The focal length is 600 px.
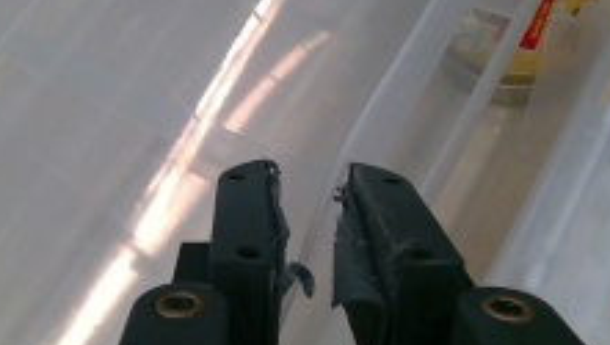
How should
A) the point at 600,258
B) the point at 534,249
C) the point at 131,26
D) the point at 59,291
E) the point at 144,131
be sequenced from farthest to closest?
the point at 131,26 → the point at 144,131 → the point at 59,291 → the point at 600,258 → the point at 534,249

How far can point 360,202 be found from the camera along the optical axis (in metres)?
0.102

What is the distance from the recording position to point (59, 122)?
11.49 inches

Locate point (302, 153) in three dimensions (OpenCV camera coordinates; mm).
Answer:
(-2, -9, 290)

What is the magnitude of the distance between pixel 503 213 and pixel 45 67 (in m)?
0.236

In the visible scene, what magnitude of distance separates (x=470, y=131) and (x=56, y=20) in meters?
0.221

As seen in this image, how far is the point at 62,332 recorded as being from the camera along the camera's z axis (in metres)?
0.265

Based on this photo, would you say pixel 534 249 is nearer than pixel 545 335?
No

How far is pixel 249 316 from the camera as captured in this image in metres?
0.078

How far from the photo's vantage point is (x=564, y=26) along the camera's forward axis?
0.962 ft

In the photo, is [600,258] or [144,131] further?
[144,131]

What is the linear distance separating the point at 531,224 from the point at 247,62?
0.176 metres

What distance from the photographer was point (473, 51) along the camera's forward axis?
0.301m

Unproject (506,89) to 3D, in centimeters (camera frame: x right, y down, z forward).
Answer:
(9.5, -3.9, 29.2)

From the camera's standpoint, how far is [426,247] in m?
0.081

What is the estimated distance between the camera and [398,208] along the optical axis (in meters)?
0.093

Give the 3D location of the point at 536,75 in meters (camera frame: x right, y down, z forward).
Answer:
(0.106, -0.045, 0.286)

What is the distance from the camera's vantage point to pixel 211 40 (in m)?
0.308

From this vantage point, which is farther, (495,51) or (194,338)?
(495,51)

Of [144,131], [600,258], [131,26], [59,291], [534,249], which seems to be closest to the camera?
[534,249]

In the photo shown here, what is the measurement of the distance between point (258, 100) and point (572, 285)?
16.6cm

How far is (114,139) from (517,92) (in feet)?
0.637

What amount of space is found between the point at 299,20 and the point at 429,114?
0.266 feet
